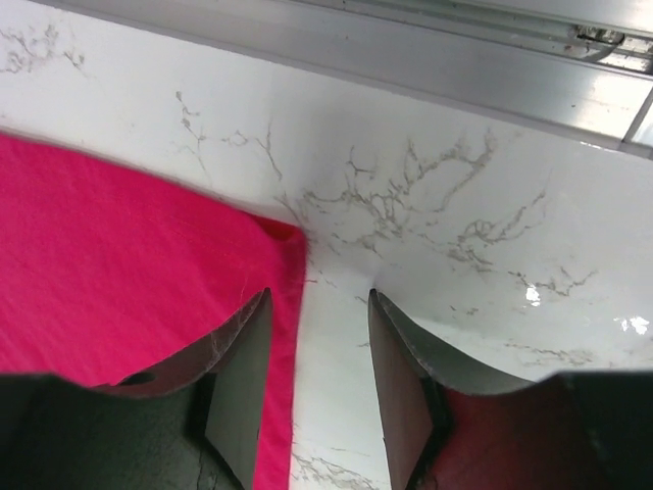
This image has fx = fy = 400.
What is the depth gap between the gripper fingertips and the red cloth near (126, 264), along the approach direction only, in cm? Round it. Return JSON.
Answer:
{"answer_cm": 5}
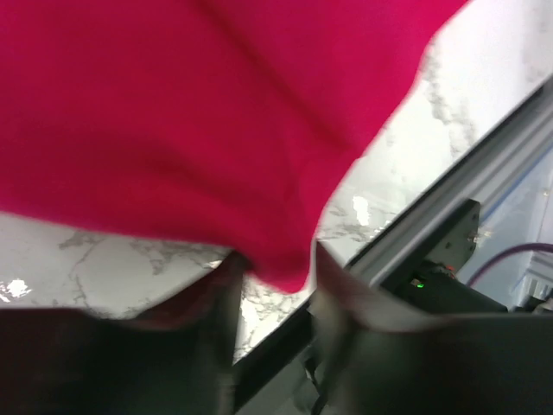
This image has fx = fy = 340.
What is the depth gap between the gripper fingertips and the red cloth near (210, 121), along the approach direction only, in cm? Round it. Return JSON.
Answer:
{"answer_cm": 2}
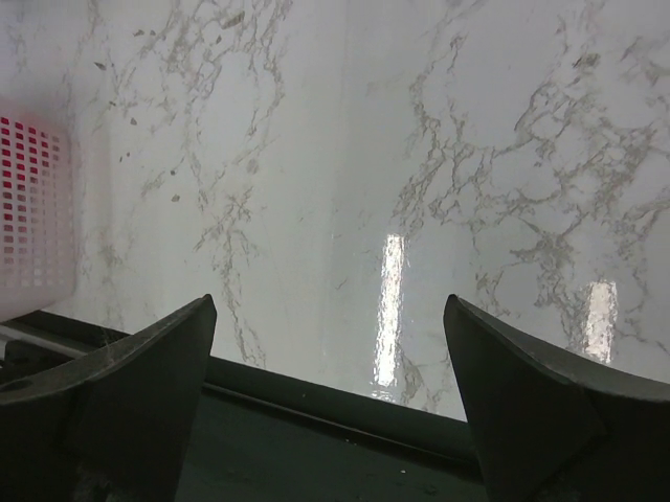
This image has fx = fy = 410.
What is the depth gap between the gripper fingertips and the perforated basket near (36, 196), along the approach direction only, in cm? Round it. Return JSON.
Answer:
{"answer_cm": 23}
